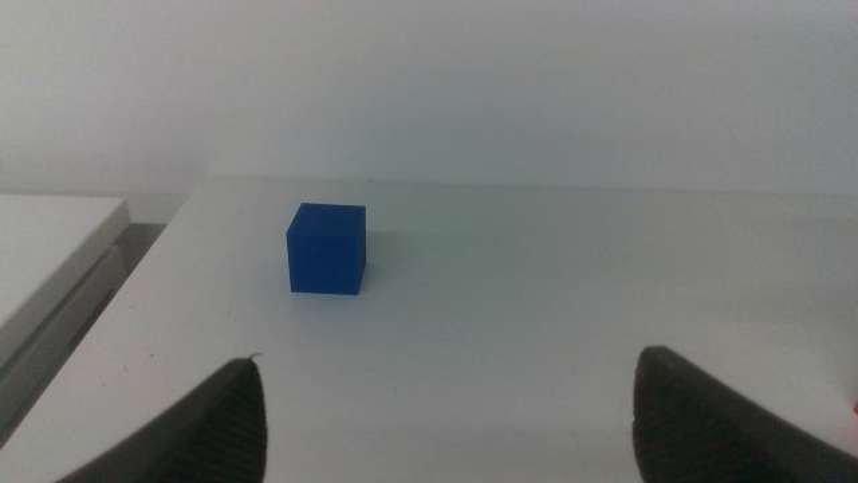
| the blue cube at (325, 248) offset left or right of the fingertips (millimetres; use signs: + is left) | 78 |
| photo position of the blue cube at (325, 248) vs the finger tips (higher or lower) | higher |
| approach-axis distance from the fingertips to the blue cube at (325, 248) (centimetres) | 30.5 |
